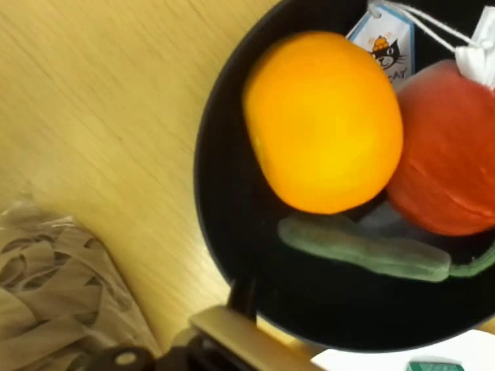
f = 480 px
Which of the two, the orange fruit or the bowl at [353, 309], is further from the camera?
The bowl

Do you know how wide the orange fruit is?
6.0 cm

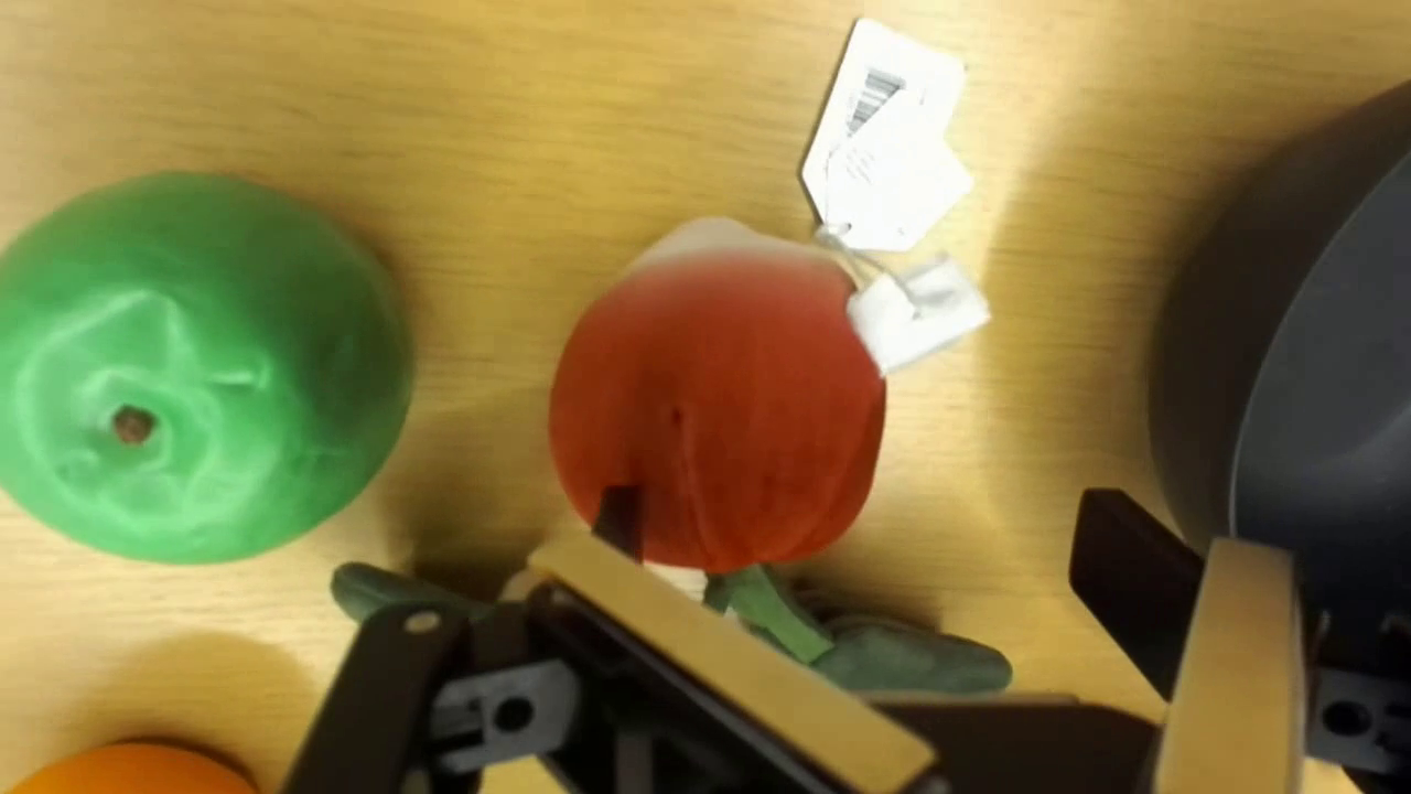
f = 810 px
Do you know how wide the red plush toy is?
7.1 cm

